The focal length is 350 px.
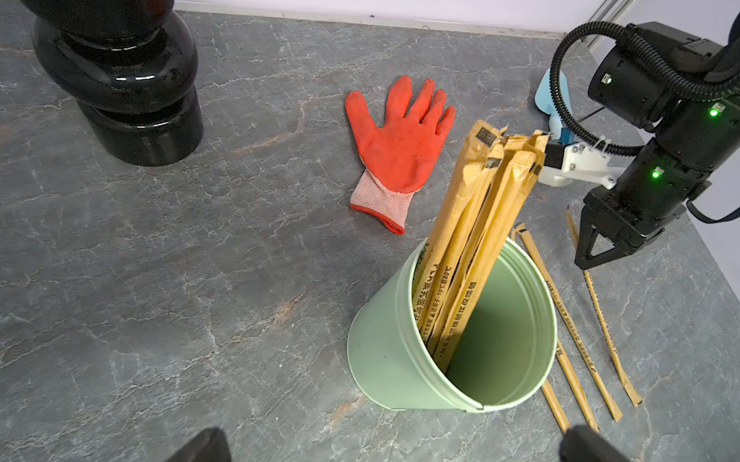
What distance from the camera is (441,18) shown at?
60.0 cm

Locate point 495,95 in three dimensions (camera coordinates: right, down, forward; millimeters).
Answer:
(198, -198, 546)

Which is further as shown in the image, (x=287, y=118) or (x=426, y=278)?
(x=287, y=118)

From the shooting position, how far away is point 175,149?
341 mm

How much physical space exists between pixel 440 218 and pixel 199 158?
27.8 cm

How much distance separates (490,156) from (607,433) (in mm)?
371

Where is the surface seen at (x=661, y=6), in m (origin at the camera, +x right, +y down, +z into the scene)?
(0.526, -0.377, 0.617)

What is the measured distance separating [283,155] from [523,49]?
0.492 metres

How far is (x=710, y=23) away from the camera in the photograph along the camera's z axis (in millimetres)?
555

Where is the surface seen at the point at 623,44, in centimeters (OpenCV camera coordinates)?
(20.8, -14.3, 28.1)

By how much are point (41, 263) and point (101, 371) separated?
9.6 centimetres

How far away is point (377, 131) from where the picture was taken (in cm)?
43.1

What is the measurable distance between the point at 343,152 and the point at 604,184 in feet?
0.918

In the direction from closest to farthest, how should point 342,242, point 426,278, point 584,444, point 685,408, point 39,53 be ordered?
point 584,444, point 426,278, point 39,53, point 342,242, point 685,408

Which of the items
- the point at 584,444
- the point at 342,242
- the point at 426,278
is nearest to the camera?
the point at 584,444

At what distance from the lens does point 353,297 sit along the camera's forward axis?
0.346 m

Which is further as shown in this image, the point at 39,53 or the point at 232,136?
the point at 232,136

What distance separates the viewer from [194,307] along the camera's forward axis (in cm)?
30.4

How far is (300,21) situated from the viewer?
48.5 centimetres

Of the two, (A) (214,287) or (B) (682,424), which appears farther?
(B) (682,424)

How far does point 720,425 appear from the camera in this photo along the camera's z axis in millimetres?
406

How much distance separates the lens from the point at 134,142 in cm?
31.7

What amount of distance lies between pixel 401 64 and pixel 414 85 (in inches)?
1.47
